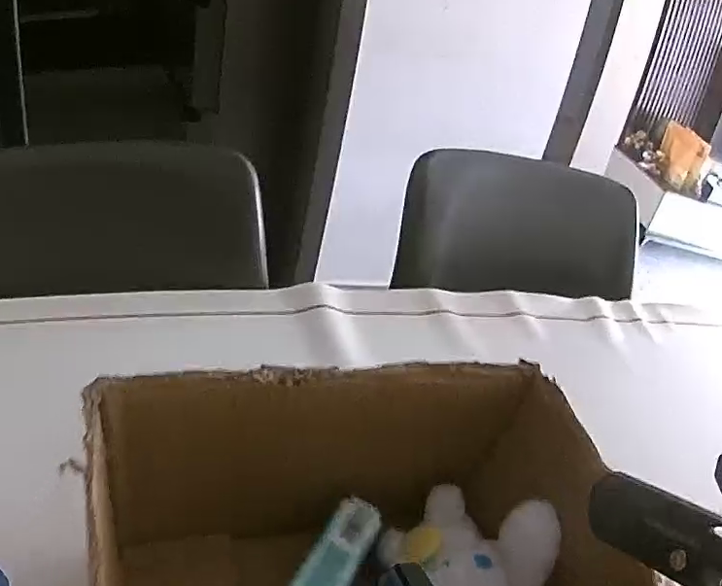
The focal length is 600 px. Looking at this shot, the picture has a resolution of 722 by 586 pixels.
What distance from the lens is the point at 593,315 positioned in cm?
67.0

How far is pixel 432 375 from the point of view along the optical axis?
288 millimetres

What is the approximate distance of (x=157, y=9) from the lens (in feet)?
8.735

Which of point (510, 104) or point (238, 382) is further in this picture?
point (510, 104)

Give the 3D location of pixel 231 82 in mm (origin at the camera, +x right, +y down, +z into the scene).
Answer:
(-302, -557, 1469)

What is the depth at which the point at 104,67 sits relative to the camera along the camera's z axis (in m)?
2.750

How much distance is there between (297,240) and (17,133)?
2.480 feet

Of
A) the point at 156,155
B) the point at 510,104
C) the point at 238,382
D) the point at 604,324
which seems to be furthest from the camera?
the point at 510,104

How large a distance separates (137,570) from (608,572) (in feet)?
0.850

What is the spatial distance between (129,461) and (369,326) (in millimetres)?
314

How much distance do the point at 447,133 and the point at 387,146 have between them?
166mm

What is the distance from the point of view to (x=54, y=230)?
468mm

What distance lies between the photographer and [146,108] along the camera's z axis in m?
2.555

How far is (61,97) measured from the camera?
253.5 cm

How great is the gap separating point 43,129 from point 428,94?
172.6cm

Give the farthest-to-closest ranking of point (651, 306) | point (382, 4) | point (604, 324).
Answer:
point (382, 4), point (651, 306), point (604, 324)

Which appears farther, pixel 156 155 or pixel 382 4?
pixel 382 4

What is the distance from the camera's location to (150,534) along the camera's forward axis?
308 mm

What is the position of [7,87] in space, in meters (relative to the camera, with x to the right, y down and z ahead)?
(-0.742, -0.503, 1.122)

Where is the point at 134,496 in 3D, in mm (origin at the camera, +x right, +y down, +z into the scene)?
(-115, 104, 278)

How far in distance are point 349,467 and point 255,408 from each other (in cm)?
7.8

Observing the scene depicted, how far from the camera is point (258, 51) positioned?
4.686 ft

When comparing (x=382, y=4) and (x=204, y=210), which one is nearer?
(x=204, y=210)
